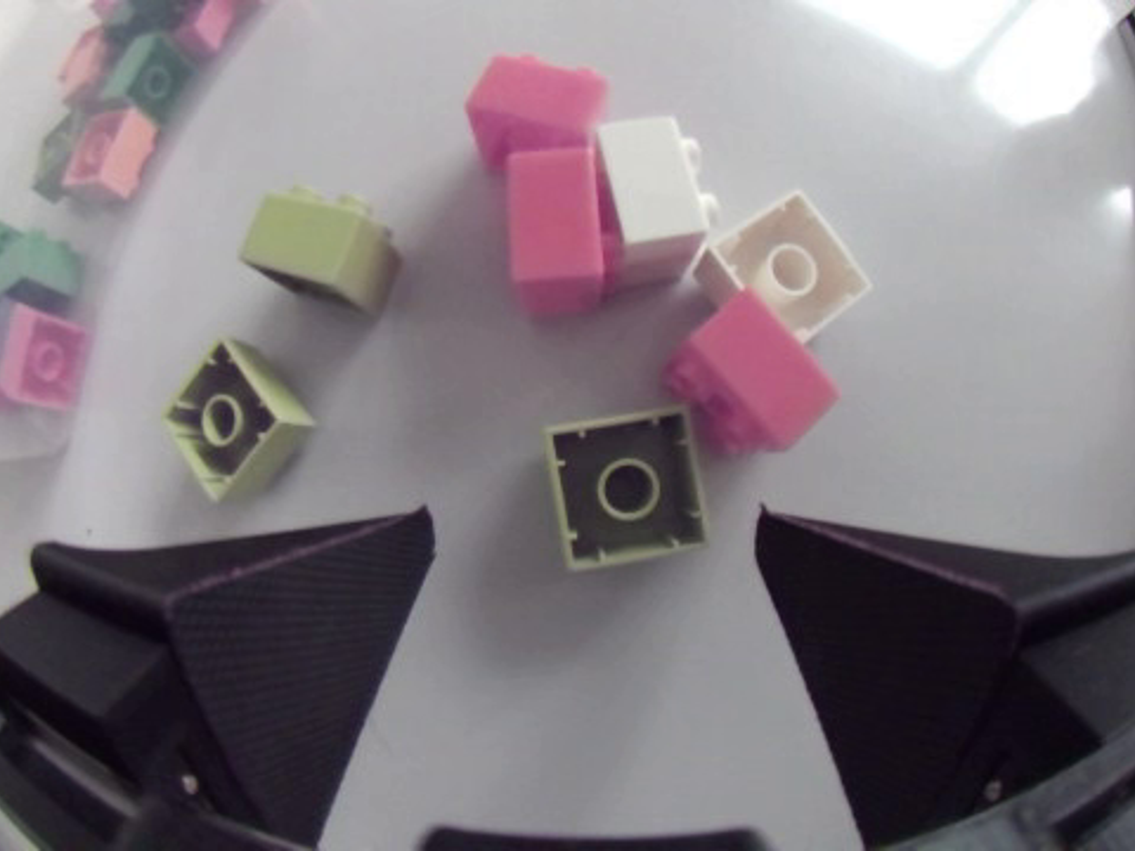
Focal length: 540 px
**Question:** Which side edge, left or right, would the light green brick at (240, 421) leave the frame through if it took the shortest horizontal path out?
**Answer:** left

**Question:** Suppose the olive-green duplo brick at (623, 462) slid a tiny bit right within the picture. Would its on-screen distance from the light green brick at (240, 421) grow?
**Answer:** yes

